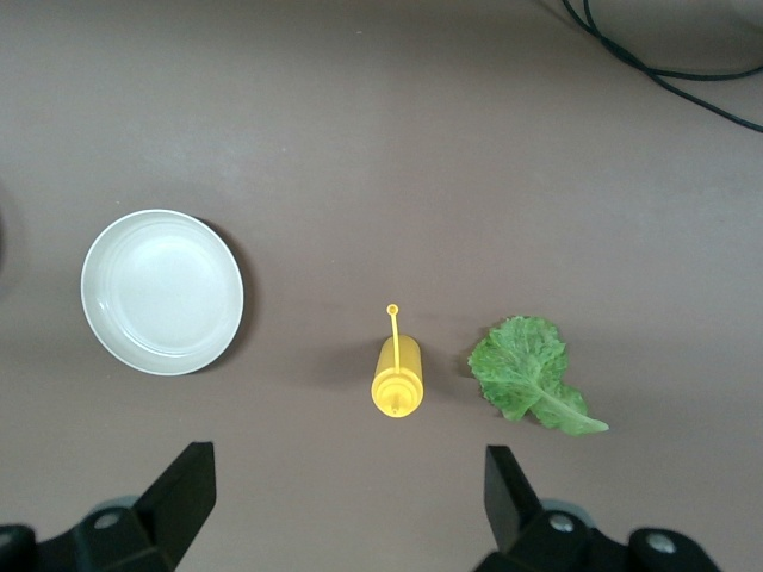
**Question:** Which would a vertical shutter slit moving right-to-left across the frame expose first, the yellow squeeze bottle at (398, 386) or the lettuce leaf at (518, 364)?
**Answer:** The lettuce leaf.

**Question:** To drag the lettuce leaf at (518, 364) away from the yellow squeeze bottle at (398, 386), should I pull it leftward in the picture?
**Answer:** No.

